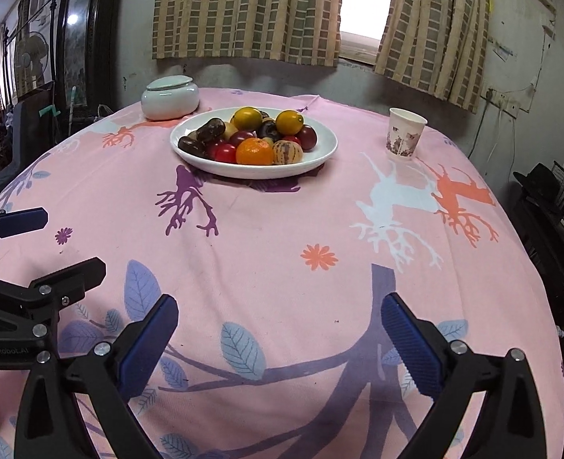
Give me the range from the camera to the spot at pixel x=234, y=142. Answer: 309 millimeters, roughly.
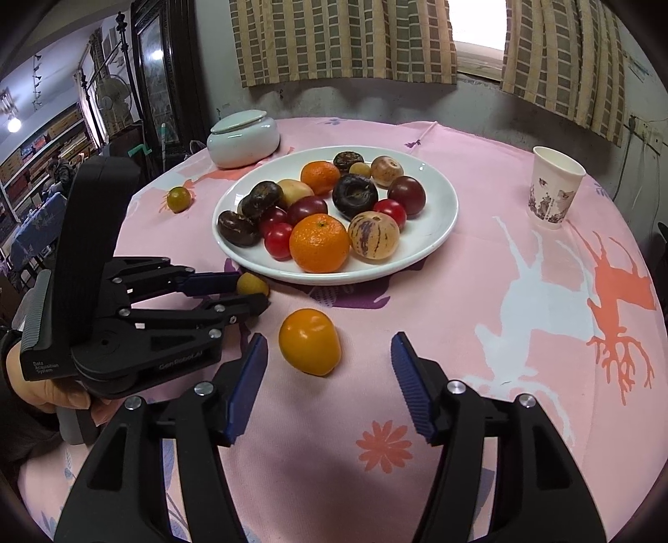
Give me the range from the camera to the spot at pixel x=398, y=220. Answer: 222 millimeters, roughly.
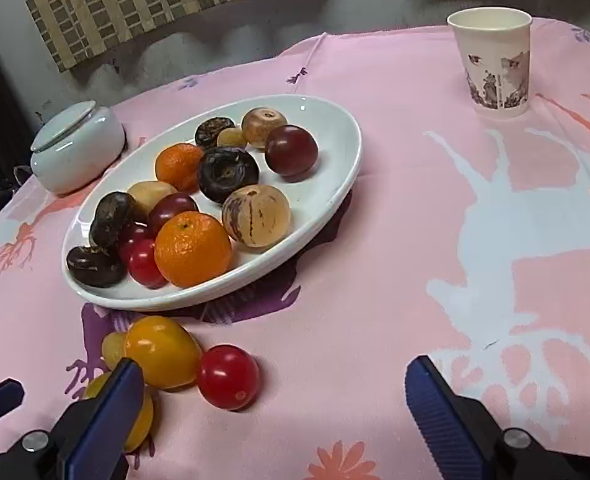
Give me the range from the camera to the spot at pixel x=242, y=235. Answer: 222 millimeters, roughly.
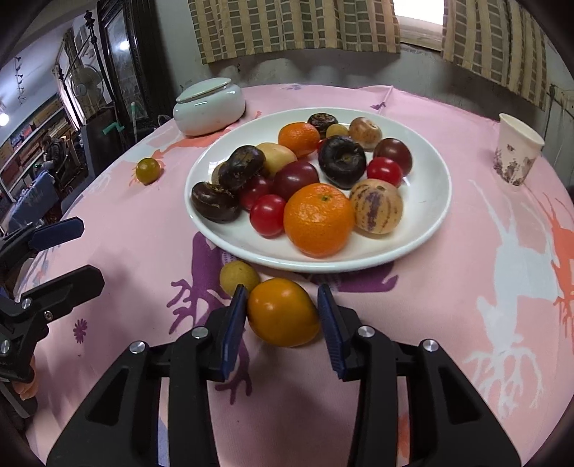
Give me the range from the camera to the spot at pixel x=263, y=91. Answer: 443 millimeters, roughly.
